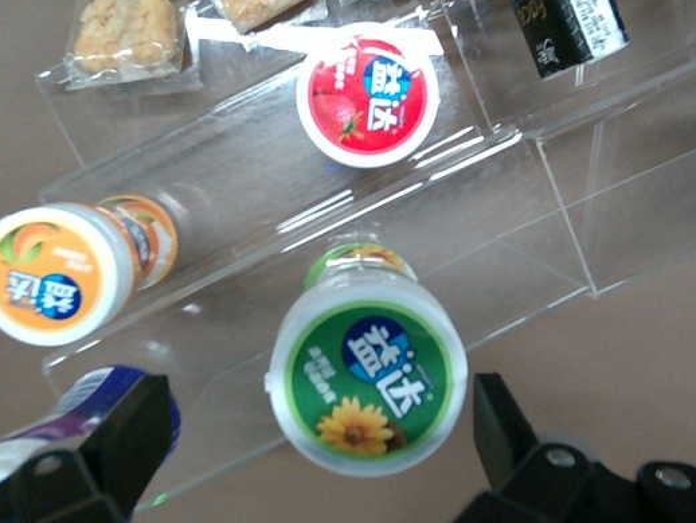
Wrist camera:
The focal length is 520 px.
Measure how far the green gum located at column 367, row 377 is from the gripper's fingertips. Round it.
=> From the end effector fingertips to the green gum located at column 367, row 377 it is 2 centimeters.
